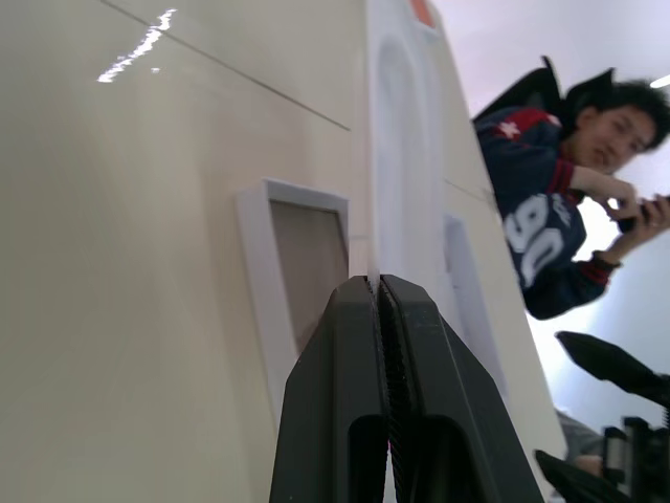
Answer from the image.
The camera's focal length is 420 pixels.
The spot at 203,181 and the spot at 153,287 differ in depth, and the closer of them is the spot at 153,287.
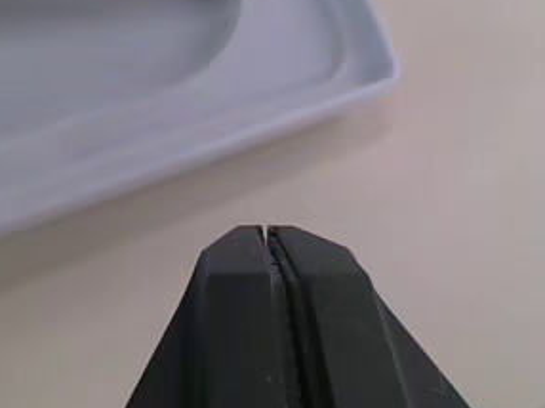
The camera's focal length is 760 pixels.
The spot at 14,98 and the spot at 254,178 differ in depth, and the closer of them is the spot at 14,98.
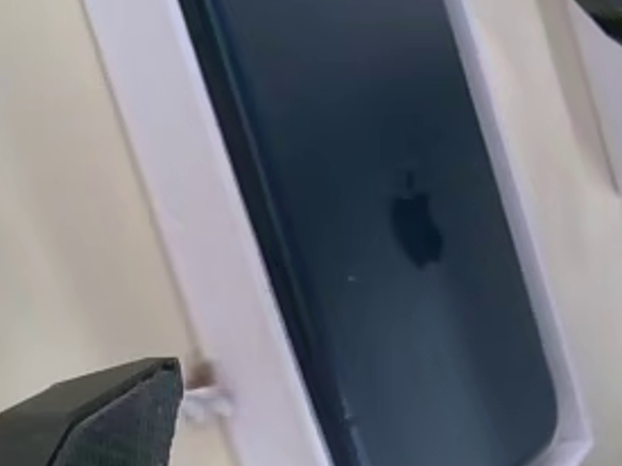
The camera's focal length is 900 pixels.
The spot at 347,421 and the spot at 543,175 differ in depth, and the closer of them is the spot at 347,421.
